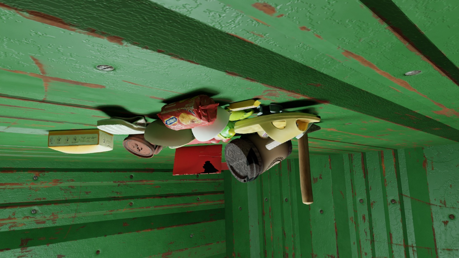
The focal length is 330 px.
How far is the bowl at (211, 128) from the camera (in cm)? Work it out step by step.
Edges: (196, 139), (229, 111)
Actual size ≈ 11.7 cm
Apparent size = √((229 − 196)² + (139 − 111)²) = 43 px
Distance from the camera = focal length × actual size ÷ apparent size = 330 × 11.7 ÷ 43 = 89.8 cm
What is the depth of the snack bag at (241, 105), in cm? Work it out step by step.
Edges: (227, 108), (260, 102)
Actual size ≈ 9.2 cm
Apparent size = √((260 − 227)² + (108 − 102)²) = 34 px
Distance from the camera = focal length × actual size ÷ apparent size = 330 × 9.2 ÷ 34 = 89.3 cm
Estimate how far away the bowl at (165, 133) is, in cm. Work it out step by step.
Edges: (146, 126), (192, 140)
Actual size ≈ 15.0 cm
Apparent size = √((192 − 146)² + (140 − 126)²) = 48 px
Distance from the camera = focal length × actual size ÷ apparent size = 330 × 15.0 ÷ 48 = 103.1 cm
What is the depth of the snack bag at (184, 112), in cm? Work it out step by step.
Edges: (160, 119), (218, 103)
Actual size ≈ 15.4 cm
Apparent size = √((218 − 160)² + (119 − 103)²) = 60 px
Distance from the camera = focal length × actual size ÷ apparent size = 330 × 15.4 ÷ 60 = 84.7 cm
